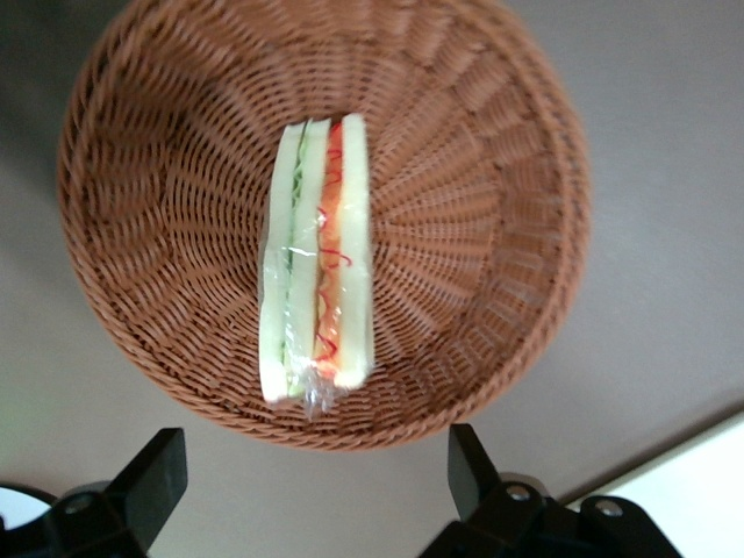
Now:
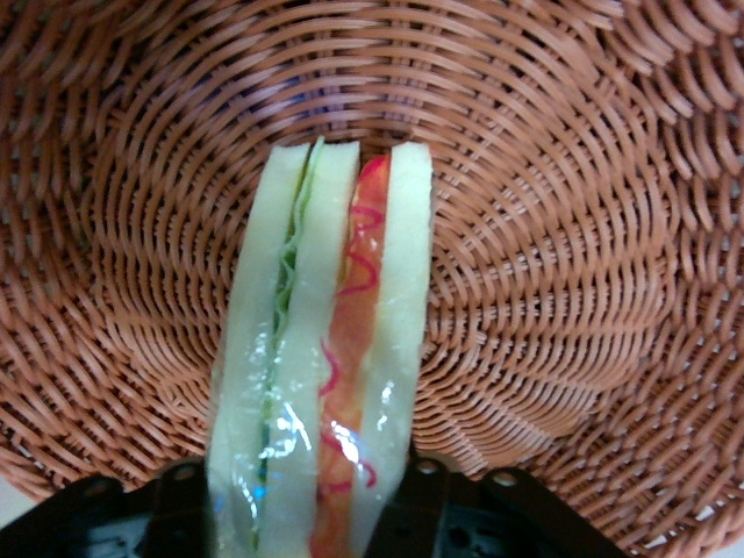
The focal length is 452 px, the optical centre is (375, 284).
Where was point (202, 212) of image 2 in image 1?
[226, 194]
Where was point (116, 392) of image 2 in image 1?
[195, 323]
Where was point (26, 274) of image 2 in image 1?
[139, 250]
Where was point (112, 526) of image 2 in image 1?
on the gripper
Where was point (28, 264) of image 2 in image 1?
[139, 243]
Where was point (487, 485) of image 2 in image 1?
on the gripper
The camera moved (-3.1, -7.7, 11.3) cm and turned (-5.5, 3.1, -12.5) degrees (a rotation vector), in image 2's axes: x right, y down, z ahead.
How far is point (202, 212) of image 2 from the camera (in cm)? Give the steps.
In image 1: (226, 194)
Lens distortion: small
Without the rotation = (226, 194) rotated by (5.5, -3.1, 12.5) degrees = (223, 111)
Disparity in y = 111 − 212 = -101 px
Pixels from centre = 111 − 284 = -173 px
Depth = (focal length × move down − pixels from centre × move ahead) ÷ disparity = (452 × (-7.7) − (-173) × 11.3) ÷ (-101) = (-3480.4 − (-1954.9)) ÷ (-101) = -1525.5 ÷ (-101) = 15.1 cm
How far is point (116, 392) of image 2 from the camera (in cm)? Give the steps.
In image 1: (195, 323)
Lens distortion: small
Without the rotation = (195, 323) rotated by (5.5, -3.1, 12.5) degrees = (167, 237)
Disparity in y = 237 − 392 = -155 px
Pixels from centre = 237 − 284 = -47 px
Depth = (focal length × move down − pixels from centre × move ahead) ÷ disparity = (452 × (-7.7) − (-47) × 11.3) ÷ (-155) = (-3480.4 − (-531.1)) ÷ (-155) = -2949.3 ÷ (-155) = 19.0 cm
